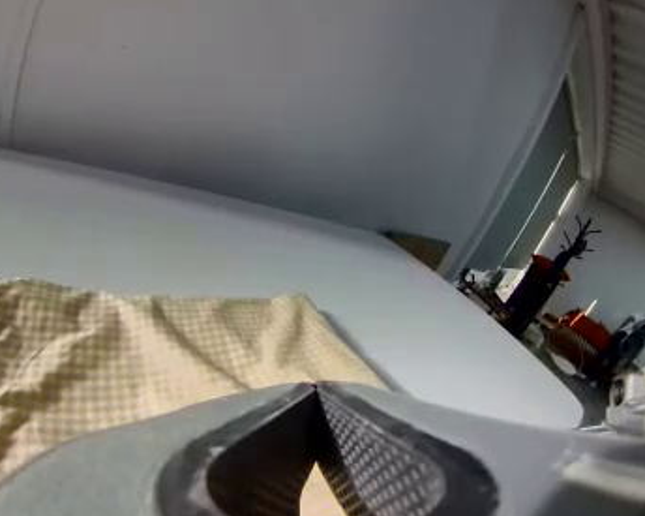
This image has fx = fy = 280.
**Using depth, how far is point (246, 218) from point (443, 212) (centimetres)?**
About 104.8 cm

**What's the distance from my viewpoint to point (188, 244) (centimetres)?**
About 32.6 cm

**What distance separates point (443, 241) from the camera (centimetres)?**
About 139.6 cm

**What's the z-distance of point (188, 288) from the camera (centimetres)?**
About 26.3 cm

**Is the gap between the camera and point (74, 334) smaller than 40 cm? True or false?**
True

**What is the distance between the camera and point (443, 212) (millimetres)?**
About 1245 mm

